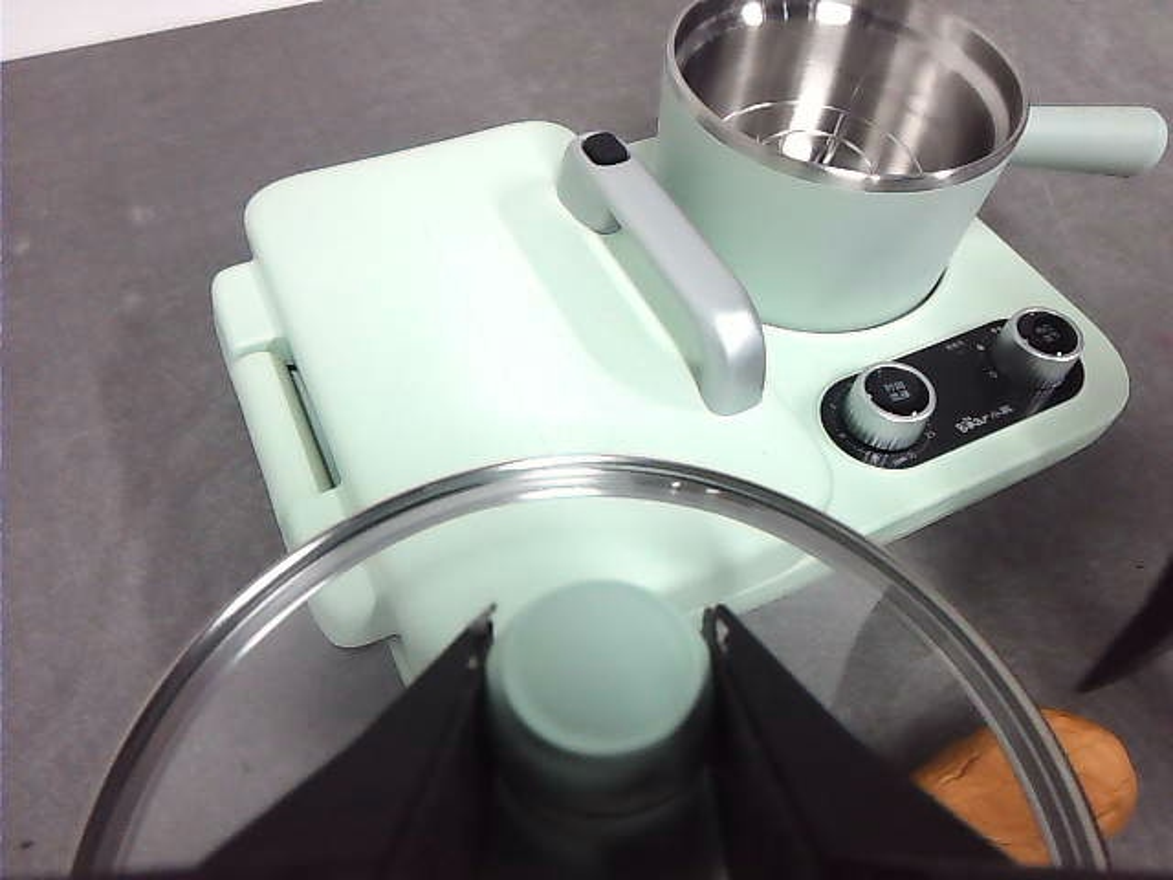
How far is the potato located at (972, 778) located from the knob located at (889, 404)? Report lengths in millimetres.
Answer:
143 mm
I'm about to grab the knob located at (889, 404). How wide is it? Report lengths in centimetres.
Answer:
3.3 cm
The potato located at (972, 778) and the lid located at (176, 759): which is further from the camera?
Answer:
the potato
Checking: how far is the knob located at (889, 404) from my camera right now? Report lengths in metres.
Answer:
0.343 m
